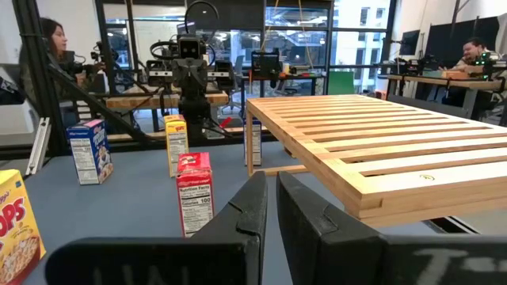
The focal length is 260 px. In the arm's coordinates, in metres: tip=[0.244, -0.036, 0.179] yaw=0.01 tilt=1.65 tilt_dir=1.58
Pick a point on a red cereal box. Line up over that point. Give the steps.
Red cereal box: at (194, 181)
Going straight down, the gripper lands at: (273, 241)
Offset right in the image ≈ -0.076 m
Offset up in the image ≈ 0.179 m
Image right, in the arm's axes = (cos(yaw), sin(yaw)) = (cos(0.01), sin(0.01)) = (1.000, 0.010)
Image up, in the arm's axes = (-sin(yaw), cos(yaw)) = (-0.010, 1.000)
Move = offset right × image right + offset up × image up = -0.076 × (1.000, 0.010) + 0.179 × (-0.010, 1.000) = (-0.078, 0.178) m
New position = tip + move = (0.244, -0.036) + (-0.078, 0.178) = (0.166, 0.142) m
Length of the move = √((-0.078)² + 0.178²) = 0.194 m
Already lined up (within 0.02 m)? 0.194 ≥ 0.02, so no
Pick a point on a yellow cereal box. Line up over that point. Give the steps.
Yellow cereal box: at (21, 246)
Going straight down, the gripper lands at: (273, 241)
Offset right in the image ≈ -0.282 m
Offset up in the image ≈ 0.158 m
Image right, in the arm's axes = (cos(yaw), sin(yaw)) = (cos(0.01), sin(0.01)) = (1.000, 0.010)
Image up, in the arm's axes = (-sin(yaw), cos(yaw)) = (-0.010, 1.000)
Move = offset right × image right + offset up × image up = -0.282 × (1.000, 0.010) + 0.158 × (-0.010, 1.000) = (-0.284, 0.155) m
New position = tip + move = (0.244, -0.036) + (-0.284, 0.155) = (-0.040, 0.119) m
Length of the move = √((-0.284)² + 0.155²) = 0.324 m
Already lined up (within 0.02 m)? 0.324 ≥ 0.02, so no
